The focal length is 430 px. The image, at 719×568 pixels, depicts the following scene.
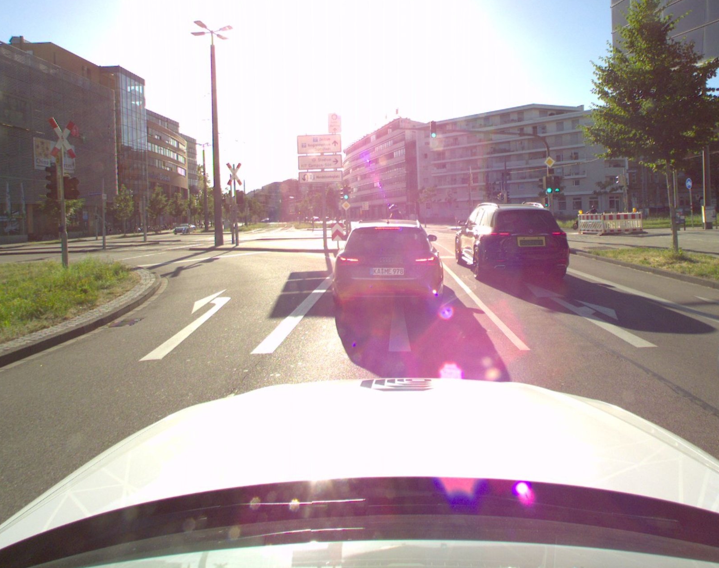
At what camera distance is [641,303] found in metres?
6.99

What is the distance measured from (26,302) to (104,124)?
74.7 metres

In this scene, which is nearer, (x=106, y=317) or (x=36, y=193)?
(x=106, y=317)

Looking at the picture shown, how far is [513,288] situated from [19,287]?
36.9ft

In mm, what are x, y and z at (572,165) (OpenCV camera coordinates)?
(39040, -21142, 74218)

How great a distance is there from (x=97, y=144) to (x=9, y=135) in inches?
699

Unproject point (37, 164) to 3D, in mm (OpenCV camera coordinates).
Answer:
(-40701, -15373, 56824)

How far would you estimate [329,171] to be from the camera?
62.5ft

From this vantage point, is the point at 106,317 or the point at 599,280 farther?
the point at 599,280

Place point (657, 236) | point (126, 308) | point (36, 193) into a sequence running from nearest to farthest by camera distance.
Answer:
point (126, 308) → point (657, 236) → point (36, 193)

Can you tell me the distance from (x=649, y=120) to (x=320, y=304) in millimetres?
9923

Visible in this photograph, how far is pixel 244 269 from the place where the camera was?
44.2 ft

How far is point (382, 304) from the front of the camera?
21.8 ft

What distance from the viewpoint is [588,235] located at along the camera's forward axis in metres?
21.6

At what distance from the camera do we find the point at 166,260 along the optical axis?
18260mm

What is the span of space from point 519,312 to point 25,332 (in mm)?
7125

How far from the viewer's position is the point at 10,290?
35.5 ft

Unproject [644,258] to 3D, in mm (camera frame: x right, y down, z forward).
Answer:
(7944, -686, 11560)

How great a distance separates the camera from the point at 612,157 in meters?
11.8

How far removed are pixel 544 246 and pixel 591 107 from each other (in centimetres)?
533

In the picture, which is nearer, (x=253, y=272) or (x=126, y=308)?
(x=126, y=308)

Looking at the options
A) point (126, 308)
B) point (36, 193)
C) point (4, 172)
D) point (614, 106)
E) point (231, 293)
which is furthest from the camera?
point (36, 193)

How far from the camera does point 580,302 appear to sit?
7.28 m
